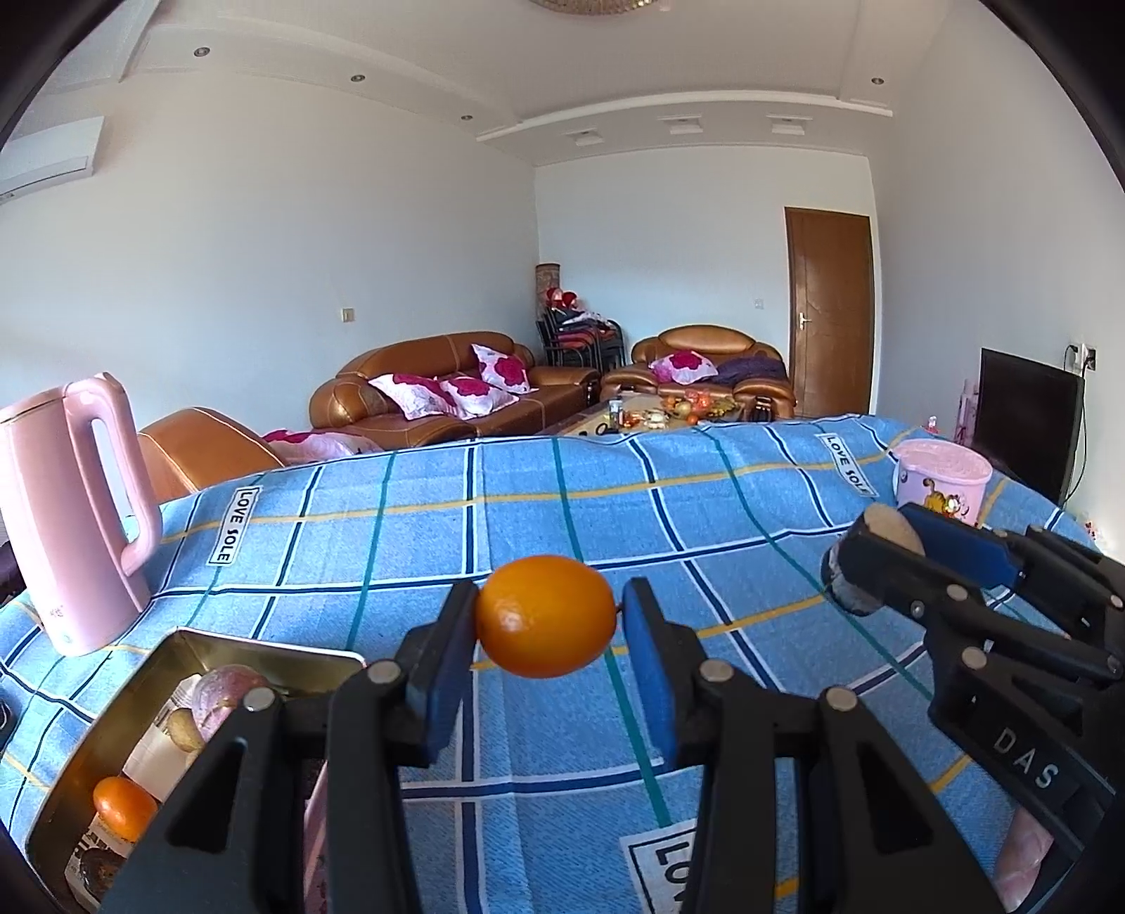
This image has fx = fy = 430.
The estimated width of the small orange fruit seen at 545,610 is 0.037 meters.
